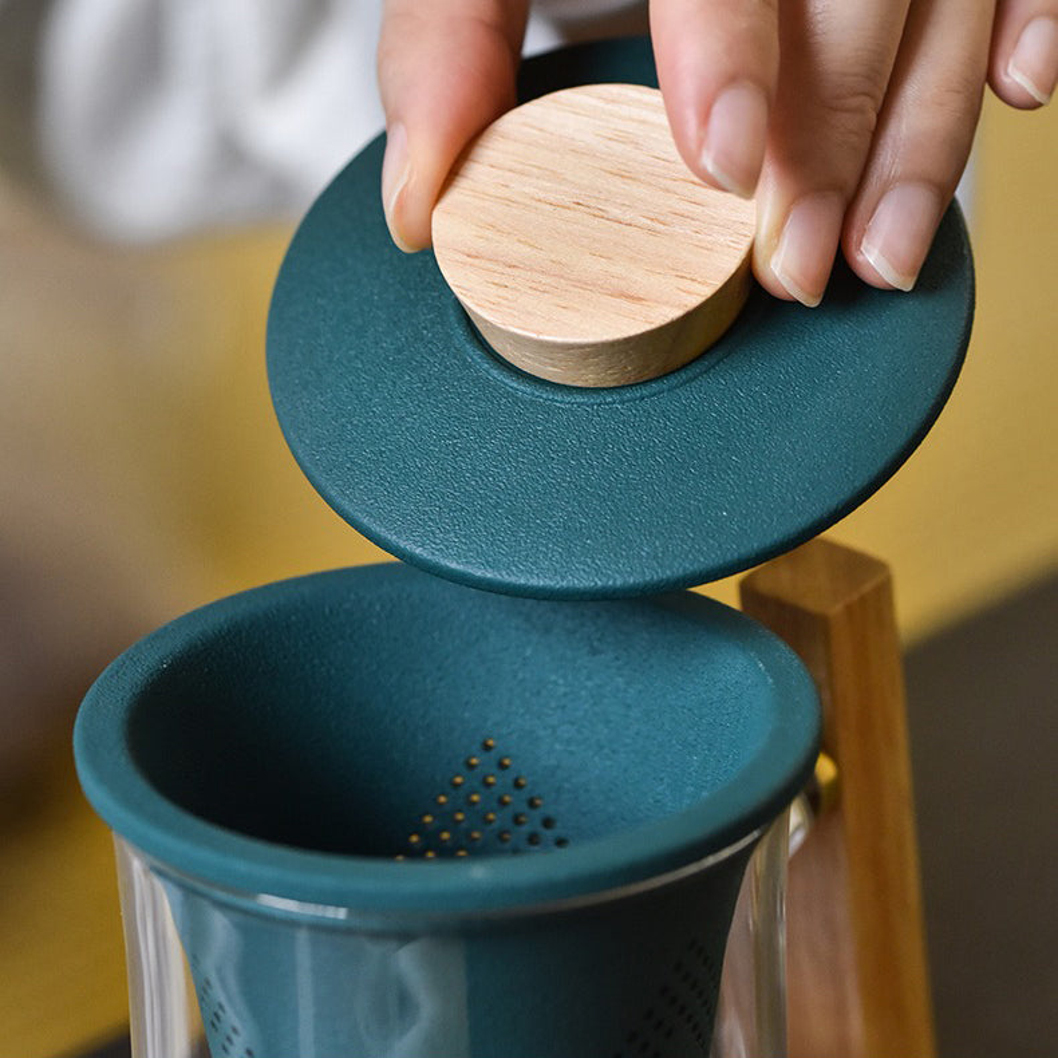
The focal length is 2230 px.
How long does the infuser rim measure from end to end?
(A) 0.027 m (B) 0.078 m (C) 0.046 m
(B)
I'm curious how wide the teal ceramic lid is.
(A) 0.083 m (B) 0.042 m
(A)
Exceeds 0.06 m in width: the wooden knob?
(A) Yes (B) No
(B)
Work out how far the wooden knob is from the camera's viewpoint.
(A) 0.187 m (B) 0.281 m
(B)
